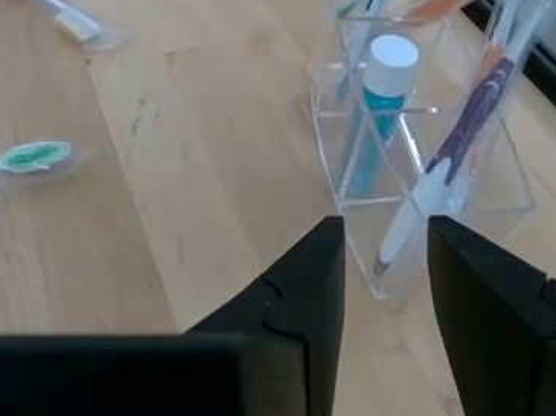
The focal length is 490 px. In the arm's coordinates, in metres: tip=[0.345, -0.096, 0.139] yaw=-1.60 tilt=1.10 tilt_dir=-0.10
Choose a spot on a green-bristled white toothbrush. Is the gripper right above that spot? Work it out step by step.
Green-bristled white toothbrush: at (28, 157)
Spot straight below the gripper: (316, 409)
Gap right in the image ≈ -0.155 m
Gap up in the image ≈ 0.107 m
Image right, in the arm's axes = (cos(yaw), sin(yaw)) = (cos(-1.60), sin(-1.60)) = (-0.029, -1.000)
Image up, in the arm's axes = (-sin(yaw), cos(yaw)) = (1.000, -0.029)
Move = gap right × image right + gap up × image up = -0.155 × (-0.029, -1.000) + 0.107 × (1.000, -0.029) = (0.111, 0.152) m
Target = tip + move = (0.345, -0.096) + (0.111, 0.152) = (0.456, 0.056) m
Distance to move = √(0.111² + 0.152²) = 0.188 m
Lined up (within 0.02 m)? 0.188 ≥ 0.02, so no
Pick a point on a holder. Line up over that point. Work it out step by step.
Holder: at (489, 203)
Spot straight below the gripper: (316, 409)
Gap right in the image ≈ 0.103 m
Gap up in the image ≈ 0.119 m
Image right, in the arm's axes = (cos(yaw), sin(yaw)) = (cos(-1.60), sin(-1.60)) = (-0.029, -1.000)
Image up, in the arm's axes = (-sin(yaw), cos(yaw)) = (1.000, -0.029)
Move = gap right × image right + gap up × image up = 0.103 × (-0.029, -1.000) + 0.119 × (1.000, -0.029) = (0.116, -0.106) m
Target = tip + move = (0.345, -0.096) + (0.116, -0.106) = (0.461, -0.202) m
Distance to move = √(0.116² + (-0.106)²) = 0.157 m
Lined up already (within 0.02 m)? 0.157 ≥ 0.02, so no
